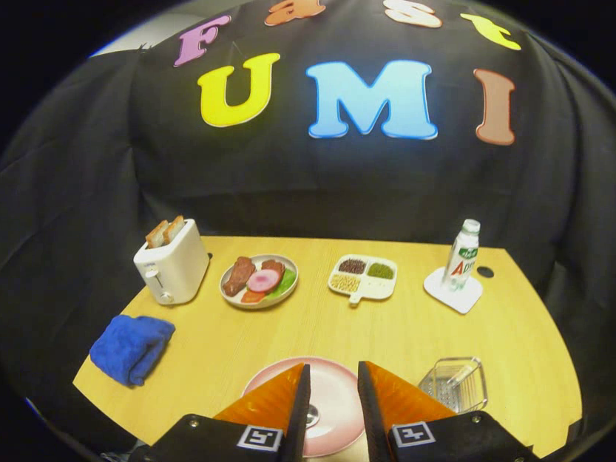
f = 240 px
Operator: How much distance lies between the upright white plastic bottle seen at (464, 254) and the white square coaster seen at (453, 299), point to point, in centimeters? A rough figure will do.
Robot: Around 12 centimeters
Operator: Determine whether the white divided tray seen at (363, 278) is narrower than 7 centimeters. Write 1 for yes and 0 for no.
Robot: 0
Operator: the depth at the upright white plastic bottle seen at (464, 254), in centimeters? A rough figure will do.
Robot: Around 46 centimeters
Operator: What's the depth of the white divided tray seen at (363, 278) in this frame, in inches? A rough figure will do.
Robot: Around 22 inches
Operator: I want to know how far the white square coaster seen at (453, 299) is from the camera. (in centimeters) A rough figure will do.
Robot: Around 50 centimeters
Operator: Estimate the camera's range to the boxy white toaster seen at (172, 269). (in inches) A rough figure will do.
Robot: Around 17 inches
